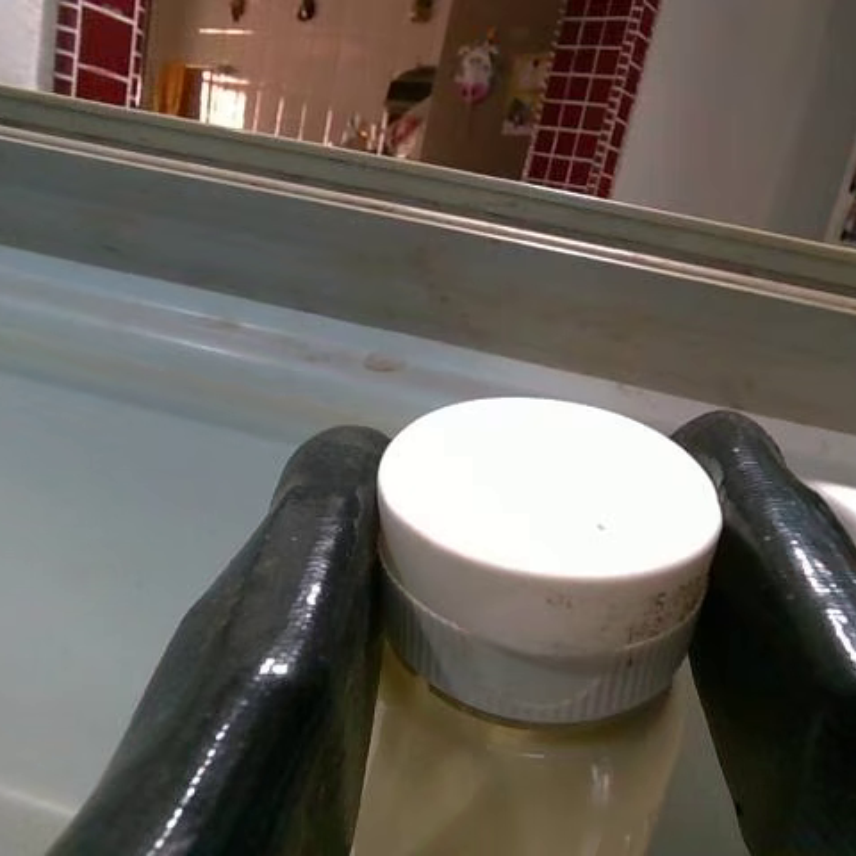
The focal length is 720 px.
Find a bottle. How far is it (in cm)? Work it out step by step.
Position in the image: (550, 526)
Opposite edges: (386, 623), (687, 642)
Size in the image = √((687 − 386)² + (642 − 623)²) = 302 px
Real size ≈ 3.1 cm
Depth = focal length × real size / size in the image = 720 × 3.1 / 302 = 7.4 cm
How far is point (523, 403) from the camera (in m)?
0.100
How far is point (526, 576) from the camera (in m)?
0.065
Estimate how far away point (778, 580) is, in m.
0.065
